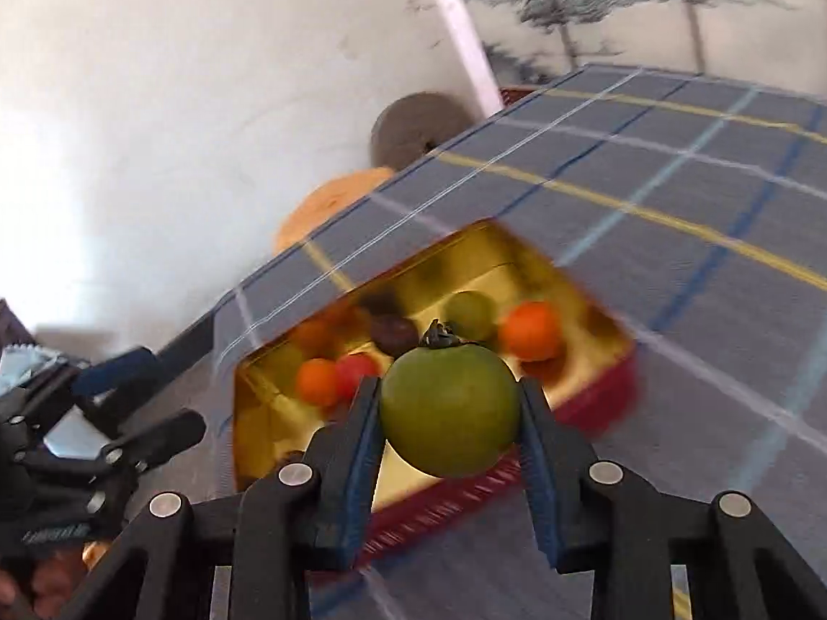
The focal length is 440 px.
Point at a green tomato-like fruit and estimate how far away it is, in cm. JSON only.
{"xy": [450, 410], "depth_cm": 10.0}
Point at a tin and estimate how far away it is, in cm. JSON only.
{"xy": [604, 400], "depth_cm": 20.1}
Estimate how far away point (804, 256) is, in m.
0.242
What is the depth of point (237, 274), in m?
1.641
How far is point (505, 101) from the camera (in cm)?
180.5
